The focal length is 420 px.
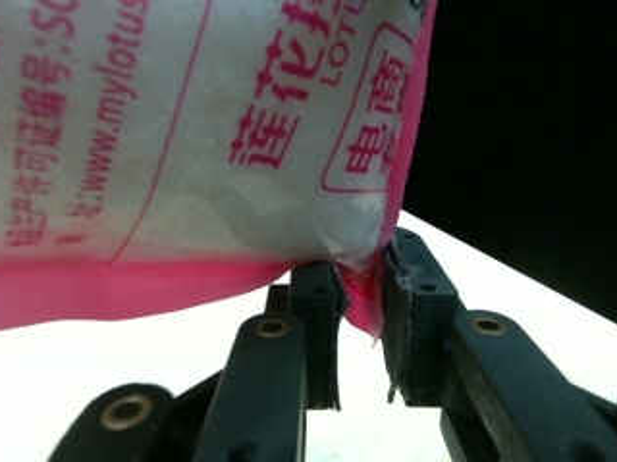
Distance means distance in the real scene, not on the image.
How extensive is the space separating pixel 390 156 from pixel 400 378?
43mm

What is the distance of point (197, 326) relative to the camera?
20.5 centimetres

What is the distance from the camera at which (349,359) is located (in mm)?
206

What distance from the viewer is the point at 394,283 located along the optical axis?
0.083 metres

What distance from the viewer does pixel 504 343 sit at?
6.5 centimetres

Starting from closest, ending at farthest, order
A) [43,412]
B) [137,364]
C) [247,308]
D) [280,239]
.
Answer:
[280,239] < [43,412] < [137,364] < [247,308]

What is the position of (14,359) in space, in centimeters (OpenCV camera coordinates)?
(-11.8, 5.2, 17.0)

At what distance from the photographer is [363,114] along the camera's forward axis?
68mm

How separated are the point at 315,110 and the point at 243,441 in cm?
4.6

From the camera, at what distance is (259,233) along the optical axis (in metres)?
0.074

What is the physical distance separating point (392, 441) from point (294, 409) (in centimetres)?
13.7

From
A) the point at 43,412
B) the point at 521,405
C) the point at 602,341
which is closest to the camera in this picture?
the point at 521,405

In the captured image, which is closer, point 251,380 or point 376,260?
point 251,380

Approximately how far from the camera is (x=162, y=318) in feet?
0.671

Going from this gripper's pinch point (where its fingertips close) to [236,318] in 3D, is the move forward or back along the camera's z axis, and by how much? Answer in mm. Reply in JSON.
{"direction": "forward", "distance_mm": 101}

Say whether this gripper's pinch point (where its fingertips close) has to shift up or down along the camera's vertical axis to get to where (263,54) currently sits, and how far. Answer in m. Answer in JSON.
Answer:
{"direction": "up", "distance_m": 0.031}

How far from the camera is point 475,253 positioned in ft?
1.086

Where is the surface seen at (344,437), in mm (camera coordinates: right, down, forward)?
(14, 83, 167)

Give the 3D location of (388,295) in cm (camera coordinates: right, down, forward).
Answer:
(1.7, 1.3, 8.6)

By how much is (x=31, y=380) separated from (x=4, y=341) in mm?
26

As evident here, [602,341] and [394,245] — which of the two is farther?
[602,341]

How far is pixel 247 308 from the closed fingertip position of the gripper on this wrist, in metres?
0.124

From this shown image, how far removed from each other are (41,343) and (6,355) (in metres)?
0.012

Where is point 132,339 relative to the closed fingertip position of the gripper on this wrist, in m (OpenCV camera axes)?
(-0.092, 0.041, 0.076)

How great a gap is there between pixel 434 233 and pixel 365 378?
181 mm

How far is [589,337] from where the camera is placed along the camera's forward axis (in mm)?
260

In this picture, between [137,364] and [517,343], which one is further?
[137,364]
